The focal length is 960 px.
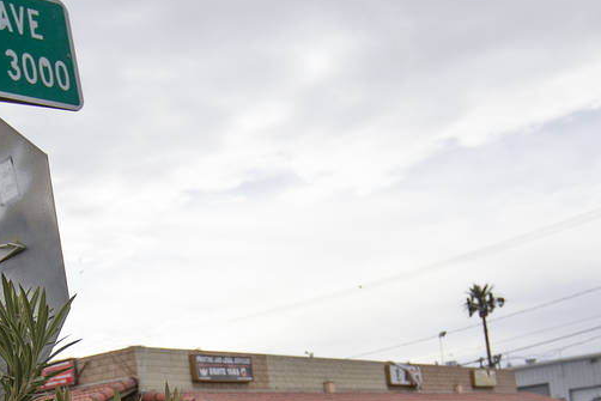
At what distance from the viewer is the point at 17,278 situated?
7.61ft

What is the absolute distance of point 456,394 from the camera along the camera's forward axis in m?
32.6

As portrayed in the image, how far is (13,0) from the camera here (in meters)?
2.90

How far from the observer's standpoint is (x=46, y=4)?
302cm

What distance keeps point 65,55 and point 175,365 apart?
1833 centimetres

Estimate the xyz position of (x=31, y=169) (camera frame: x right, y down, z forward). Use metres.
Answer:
(-0.65, -0.07, 2.39)

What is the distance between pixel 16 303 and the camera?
6.17ft

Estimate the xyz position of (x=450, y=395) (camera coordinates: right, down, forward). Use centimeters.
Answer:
(508, 659, 3167)

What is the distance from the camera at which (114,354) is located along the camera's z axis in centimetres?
1989

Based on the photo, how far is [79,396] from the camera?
60.6 ft

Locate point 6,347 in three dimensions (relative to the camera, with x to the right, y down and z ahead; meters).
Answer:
(-0.57, 0.29, 1.87)

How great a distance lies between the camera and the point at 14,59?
2878 millimetres

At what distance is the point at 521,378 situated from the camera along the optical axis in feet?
231
